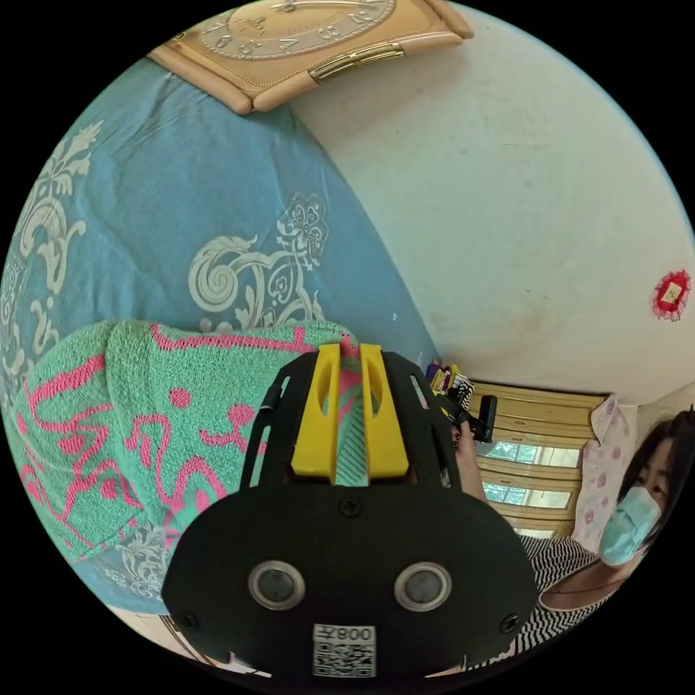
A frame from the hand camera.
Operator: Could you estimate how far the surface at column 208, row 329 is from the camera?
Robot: around 21.4 centimeters
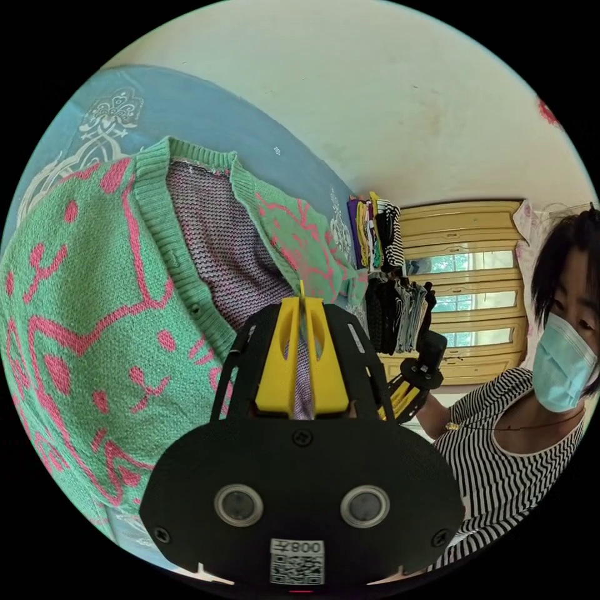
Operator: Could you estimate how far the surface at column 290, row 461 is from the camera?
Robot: around 4.0 centimeters
